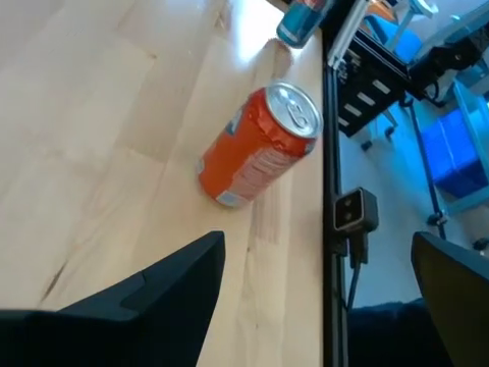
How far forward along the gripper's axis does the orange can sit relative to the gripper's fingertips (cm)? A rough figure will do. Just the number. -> 15
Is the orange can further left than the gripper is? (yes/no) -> Yes.
